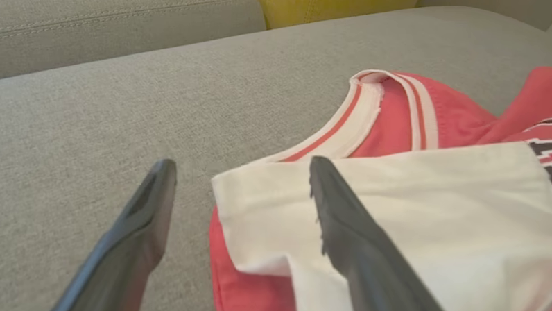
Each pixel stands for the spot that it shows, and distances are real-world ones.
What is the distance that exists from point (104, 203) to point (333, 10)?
0.499 m

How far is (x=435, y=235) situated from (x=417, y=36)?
294 mm

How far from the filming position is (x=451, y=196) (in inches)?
5.72

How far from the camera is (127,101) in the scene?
20.4 centimetres

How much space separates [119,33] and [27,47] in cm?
10.0

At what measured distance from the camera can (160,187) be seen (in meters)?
0.088

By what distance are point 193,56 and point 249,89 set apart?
0.203ft

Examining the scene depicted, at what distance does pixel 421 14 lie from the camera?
1.421ft

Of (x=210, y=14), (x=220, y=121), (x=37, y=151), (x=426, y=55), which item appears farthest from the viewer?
(x=210, y=14)

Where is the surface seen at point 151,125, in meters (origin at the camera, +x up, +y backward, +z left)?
(0.018, -0.192, 0.073)

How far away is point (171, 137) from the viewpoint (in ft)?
0.611

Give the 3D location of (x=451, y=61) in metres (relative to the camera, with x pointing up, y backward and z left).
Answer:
(0.089, -0.332, -0.166)

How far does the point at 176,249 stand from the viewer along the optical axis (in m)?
0.141

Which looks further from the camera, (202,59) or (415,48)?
(415,48)

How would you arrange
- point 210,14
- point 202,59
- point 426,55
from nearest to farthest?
point 202,59 < point 426,55 < point 210,14

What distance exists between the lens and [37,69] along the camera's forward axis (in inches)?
13.19

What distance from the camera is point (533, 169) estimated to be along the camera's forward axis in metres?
0.151

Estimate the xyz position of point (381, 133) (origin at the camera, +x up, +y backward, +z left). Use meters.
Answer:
(0.012, -0.196, -0.058)

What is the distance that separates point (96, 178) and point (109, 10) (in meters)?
0.298

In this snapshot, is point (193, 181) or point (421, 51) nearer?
point (193, 181)

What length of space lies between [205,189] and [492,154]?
13.0 centimetres

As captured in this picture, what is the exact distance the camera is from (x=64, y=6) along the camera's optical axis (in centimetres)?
34.4

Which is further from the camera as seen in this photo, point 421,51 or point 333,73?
point 421,51
